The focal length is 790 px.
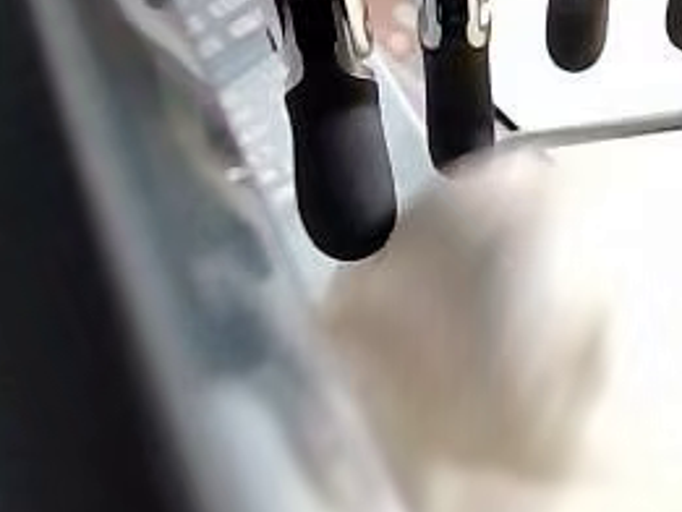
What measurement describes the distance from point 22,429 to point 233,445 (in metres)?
0.020

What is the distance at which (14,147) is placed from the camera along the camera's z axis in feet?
0.330

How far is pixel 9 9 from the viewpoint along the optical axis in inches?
4.67

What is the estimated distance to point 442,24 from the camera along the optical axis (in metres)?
0.160

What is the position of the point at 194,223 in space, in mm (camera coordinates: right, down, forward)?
(-15, -4, 94)

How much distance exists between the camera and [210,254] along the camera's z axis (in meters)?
0.092

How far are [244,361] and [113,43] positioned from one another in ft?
0.147

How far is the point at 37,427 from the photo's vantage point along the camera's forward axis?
0.081 metres

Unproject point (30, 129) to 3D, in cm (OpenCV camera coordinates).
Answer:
(-3.4, -1.5, 10.3)

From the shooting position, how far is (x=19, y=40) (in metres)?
0.114

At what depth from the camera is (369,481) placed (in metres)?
0.091

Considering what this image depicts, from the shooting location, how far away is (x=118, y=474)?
0.254ft

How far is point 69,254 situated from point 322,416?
3.1 cm

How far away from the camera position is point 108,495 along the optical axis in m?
0.077

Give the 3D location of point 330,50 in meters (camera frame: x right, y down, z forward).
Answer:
(-0.001, -0.036, 0.141)
